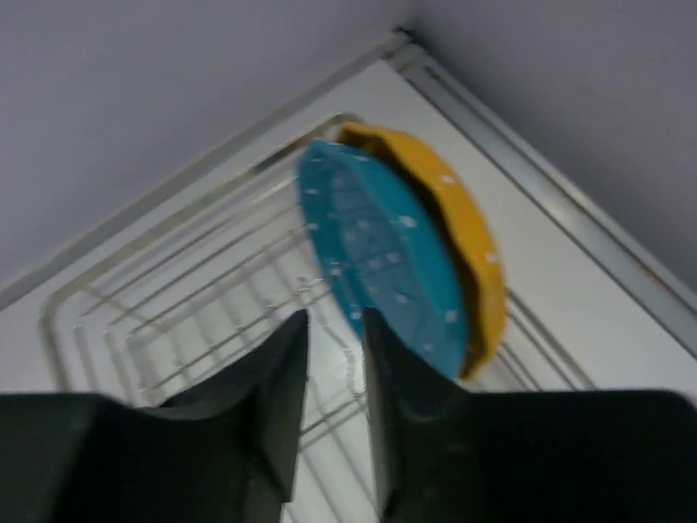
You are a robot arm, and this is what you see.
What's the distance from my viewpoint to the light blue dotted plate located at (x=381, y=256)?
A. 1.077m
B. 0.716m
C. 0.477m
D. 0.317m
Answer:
D
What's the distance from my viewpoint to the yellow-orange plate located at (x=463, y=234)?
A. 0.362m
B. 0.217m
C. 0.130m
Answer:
B
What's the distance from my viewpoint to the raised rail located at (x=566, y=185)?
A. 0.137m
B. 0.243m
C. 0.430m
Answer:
C
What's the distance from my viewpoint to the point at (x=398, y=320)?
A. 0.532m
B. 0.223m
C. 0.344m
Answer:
C
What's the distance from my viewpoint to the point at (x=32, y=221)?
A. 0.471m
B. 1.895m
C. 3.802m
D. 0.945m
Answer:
A
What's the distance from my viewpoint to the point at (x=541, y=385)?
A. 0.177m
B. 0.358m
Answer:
B
